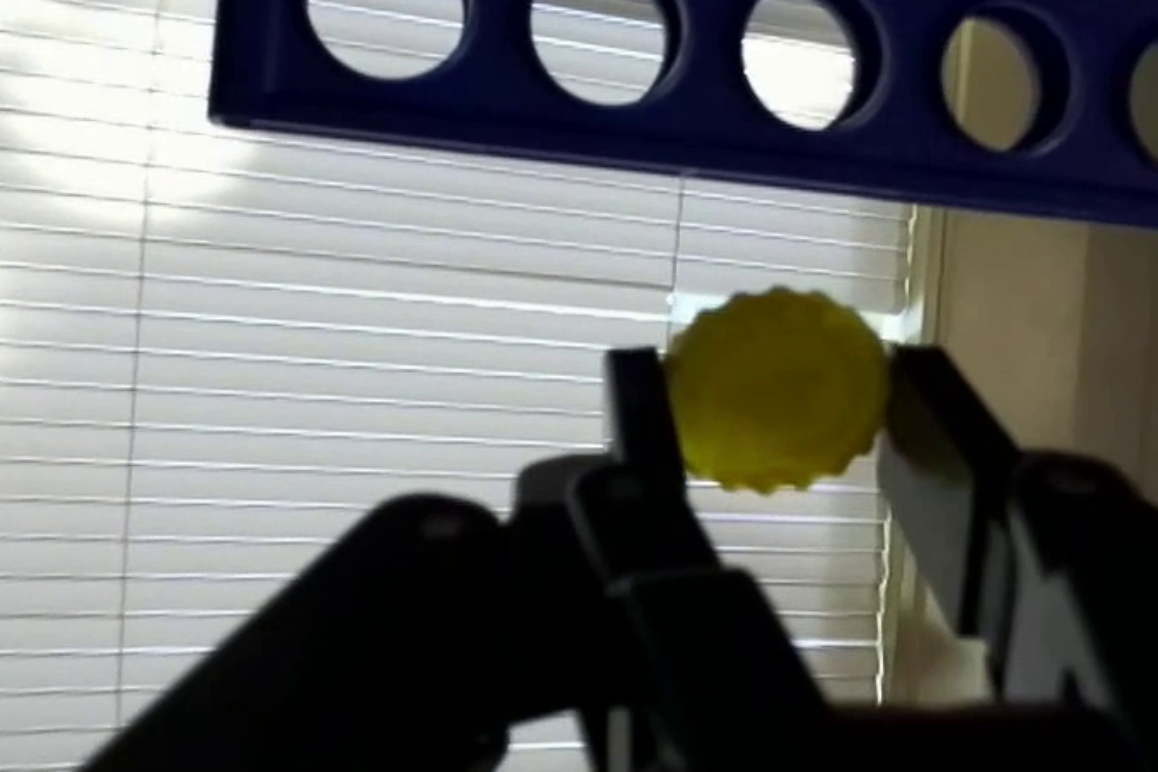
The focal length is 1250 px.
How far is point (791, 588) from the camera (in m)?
0.859
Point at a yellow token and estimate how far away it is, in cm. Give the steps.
Position in the image: (779, 361)
Edge pixels: (765, 293), (795, 485)
Size in pixels = sqrt((795 - 765)**2 + (485 - 293)**2) = 194 px
Actual size ~ 2.5 cm
Distance = focal length * actual size / size in pixels = 1250 * 2.5 / 194 = 16.1 cm
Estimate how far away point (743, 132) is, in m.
0.205
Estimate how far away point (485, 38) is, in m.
0.197
